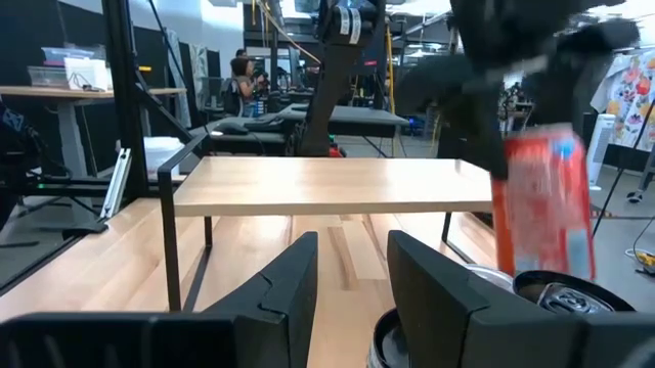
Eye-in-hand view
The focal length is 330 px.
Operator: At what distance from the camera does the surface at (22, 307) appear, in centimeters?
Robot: 36.8
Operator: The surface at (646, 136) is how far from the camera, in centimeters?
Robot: 335.8
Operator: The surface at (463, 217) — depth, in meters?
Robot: 0.691
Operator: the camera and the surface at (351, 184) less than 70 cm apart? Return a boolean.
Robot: True
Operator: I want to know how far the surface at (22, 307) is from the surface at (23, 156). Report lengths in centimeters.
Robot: 45.4
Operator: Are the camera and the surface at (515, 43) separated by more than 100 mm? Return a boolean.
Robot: True
